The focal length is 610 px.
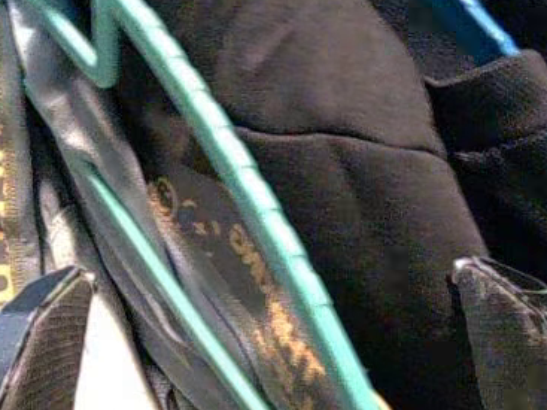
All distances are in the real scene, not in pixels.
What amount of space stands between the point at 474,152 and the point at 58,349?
0.090 meters

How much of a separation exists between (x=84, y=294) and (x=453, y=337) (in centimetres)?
6.6

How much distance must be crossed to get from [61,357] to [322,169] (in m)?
0.057

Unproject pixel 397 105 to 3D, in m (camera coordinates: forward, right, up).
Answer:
(0.122, 0.024, 0.020)

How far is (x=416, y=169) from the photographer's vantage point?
4.55 inches

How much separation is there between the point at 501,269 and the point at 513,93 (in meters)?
0.043

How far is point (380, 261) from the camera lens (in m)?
0.117

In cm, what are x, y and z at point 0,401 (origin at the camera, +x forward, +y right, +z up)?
(7.2, -3.3, -2.4)

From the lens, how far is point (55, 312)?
9.2 cm

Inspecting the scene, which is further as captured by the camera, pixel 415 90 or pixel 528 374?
pixel 415 90

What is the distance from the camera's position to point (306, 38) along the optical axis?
4.91 inches

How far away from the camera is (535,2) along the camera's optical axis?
0.148 m

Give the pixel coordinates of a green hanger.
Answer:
(245, 181)

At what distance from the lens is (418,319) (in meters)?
0.116

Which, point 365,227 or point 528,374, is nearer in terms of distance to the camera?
point 528,374

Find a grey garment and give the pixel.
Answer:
(30, 163)

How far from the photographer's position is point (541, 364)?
0.082 m

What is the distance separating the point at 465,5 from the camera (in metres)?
0.138
